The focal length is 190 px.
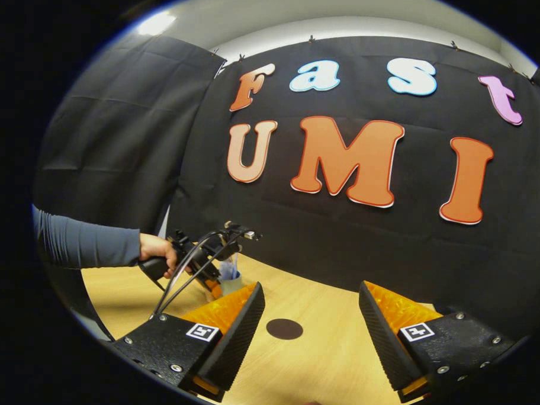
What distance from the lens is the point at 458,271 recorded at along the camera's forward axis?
321 millimetres

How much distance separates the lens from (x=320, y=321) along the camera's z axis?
1.301 feet

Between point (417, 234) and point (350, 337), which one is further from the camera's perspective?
point (417, 234)

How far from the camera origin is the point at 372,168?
49.2 centimetres

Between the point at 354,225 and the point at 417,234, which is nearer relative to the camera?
the point at 417,234

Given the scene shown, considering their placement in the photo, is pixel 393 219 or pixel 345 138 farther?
pixel 345 138

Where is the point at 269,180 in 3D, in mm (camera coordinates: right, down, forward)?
(-5, -98, 737)

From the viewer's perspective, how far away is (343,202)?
56.2 centimetres

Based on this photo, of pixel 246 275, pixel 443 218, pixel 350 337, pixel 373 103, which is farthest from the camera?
pixel 246 275

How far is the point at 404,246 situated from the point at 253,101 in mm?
935

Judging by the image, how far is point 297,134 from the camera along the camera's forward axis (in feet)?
2.12

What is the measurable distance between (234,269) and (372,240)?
423 mm

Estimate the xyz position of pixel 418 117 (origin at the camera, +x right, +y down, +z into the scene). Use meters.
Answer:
(0.427, -0.303, 0.382)

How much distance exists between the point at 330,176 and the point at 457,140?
44.0 cm

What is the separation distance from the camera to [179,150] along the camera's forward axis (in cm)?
93.6

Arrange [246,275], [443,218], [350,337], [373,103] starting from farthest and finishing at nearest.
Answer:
[246,275] > [373,103] > [443,218] > [350,337]

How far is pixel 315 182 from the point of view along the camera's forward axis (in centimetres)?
61.2

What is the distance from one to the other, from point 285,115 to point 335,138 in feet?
0.83

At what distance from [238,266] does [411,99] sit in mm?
932

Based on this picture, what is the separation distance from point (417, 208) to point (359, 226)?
193 mm

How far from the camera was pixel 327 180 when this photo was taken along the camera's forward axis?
1.926ft

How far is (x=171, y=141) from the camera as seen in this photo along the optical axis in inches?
35.18

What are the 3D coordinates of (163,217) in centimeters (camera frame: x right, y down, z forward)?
(-60.6, 9.1, 93.8)
